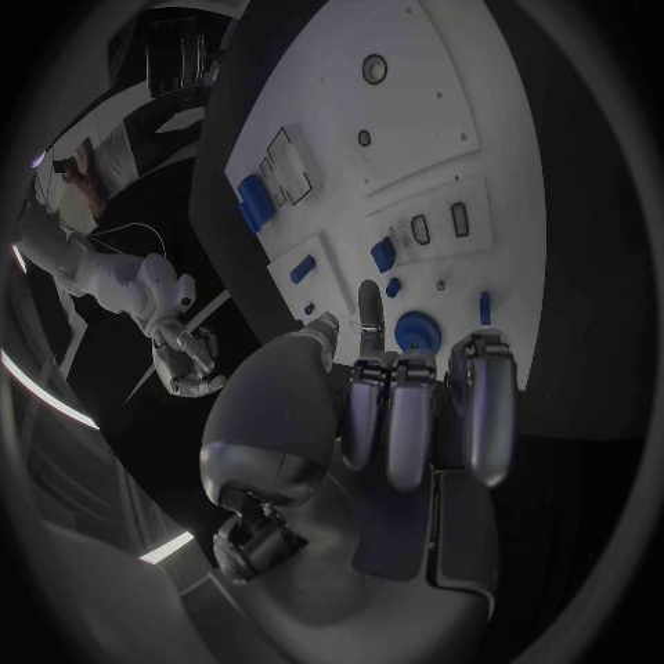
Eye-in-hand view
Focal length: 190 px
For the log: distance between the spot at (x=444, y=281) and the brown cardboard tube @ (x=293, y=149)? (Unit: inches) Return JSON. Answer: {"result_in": null}
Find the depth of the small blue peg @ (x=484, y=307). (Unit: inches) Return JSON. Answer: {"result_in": 5.4}
